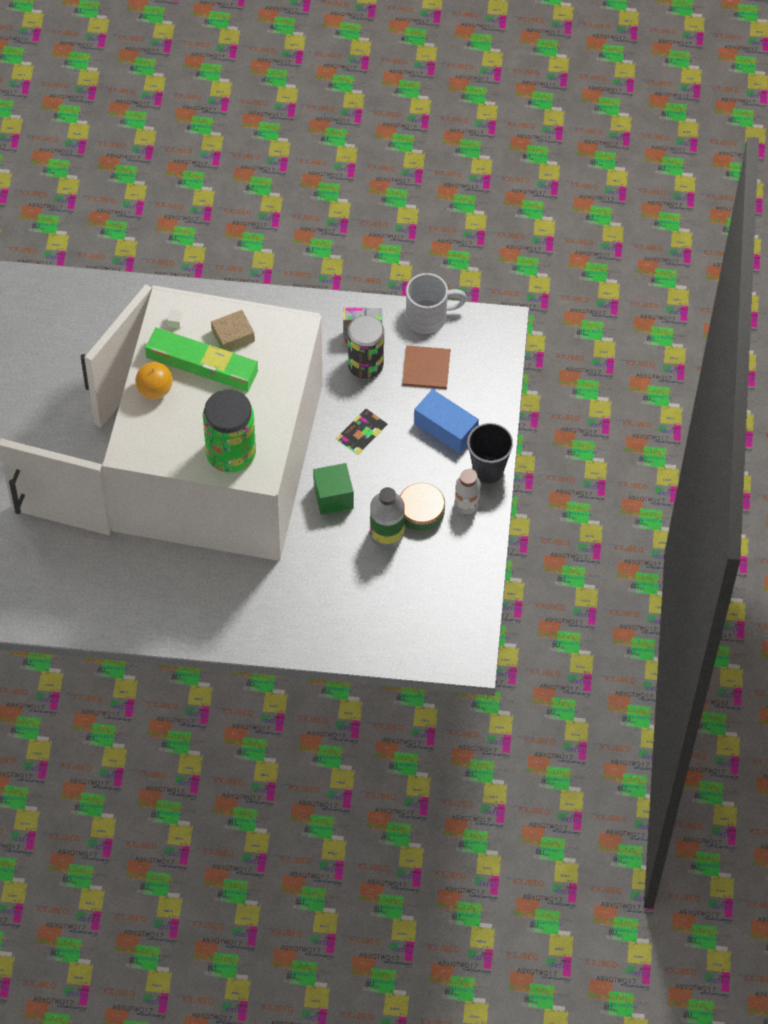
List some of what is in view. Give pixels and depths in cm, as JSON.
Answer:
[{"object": "block", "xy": [445, 420], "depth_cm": 515.4}]

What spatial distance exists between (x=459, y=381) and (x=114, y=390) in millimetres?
632

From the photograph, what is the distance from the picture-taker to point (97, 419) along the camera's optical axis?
5174mm

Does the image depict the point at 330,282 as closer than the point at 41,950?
No

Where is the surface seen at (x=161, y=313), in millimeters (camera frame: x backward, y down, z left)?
(-5045, -350, 392)

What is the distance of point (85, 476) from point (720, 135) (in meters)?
2.32

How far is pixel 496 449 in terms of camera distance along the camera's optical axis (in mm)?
5150

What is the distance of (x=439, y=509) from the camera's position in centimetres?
508.1

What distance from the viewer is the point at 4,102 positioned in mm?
6690

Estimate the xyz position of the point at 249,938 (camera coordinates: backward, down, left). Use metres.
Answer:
(-5.685, 0.847, 0.267)

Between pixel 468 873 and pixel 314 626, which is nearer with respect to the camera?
pixel 314 626

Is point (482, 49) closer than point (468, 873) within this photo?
No

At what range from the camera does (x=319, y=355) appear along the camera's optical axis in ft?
16.80

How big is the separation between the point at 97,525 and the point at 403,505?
545 mm

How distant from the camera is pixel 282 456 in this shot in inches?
193.08

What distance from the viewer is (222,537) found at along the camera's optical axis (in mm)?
5032

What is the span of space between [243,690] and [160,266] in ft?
3.55

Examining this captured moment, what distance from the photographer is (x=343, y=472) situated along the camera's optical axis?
5087mm
